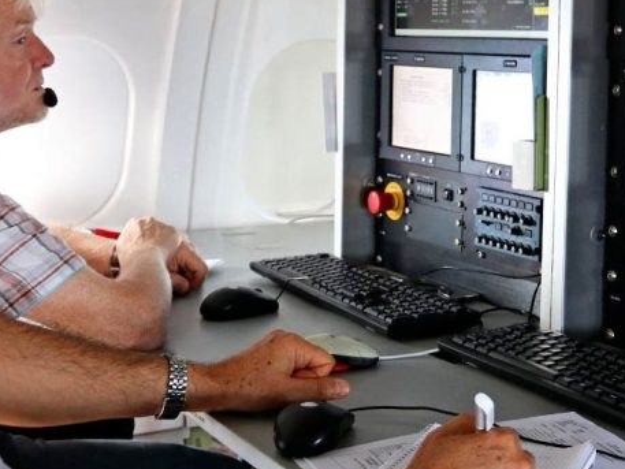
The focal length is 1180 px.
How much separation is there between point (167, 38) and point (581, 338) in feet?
6.31

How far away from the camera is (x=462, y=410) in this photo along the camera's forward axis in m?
1.90

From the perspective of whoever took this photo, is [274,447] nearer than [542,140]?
Yes

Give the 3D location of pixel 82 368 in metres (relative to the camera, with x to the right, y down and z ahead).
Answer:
(-0.39, 0.23, 2.03)

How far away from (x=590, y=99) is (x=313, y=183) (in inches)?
80.7

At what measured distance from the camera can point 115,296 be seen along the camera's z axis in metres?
2.28

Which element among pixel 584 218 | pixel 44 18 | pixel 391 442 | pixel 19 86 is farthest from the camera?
pixel 44 18

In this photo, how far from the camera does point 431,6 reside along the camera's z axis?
268 cm

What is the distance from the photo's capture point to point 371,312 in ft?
7.74

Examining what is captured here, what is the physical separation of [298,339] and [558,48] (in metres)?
0.73

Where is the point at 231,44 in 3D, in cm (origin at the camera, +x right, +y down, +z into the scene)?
(-26, -61, 378)

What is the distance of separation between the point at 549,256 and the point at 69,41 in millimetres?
1846

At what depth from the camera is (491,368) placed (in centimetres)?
205

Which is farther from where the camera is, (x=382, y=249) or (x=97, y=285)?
(x=382, y=249)

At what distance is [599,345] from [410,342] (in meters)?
0.37

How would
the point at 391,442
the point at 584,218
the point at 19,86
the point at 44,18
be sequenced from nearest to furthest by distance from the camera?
1. the point at 391,442
2. the point at 584,218
3. the point at 19,86
4. the point at 44,18

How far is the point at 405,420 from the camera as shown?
1.85 meters

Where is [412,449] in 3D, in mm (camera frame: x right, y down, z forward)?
(139, 299, 1672)

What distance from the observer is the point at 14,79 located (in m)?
2.61

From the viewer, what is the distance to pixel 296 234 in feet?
12.1

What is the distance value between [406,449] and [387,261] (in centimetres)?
128

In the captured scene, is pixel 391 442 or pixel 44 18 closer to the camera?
pixel 391 442

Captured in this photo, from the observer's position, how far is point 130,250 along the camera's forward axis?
8.83ft
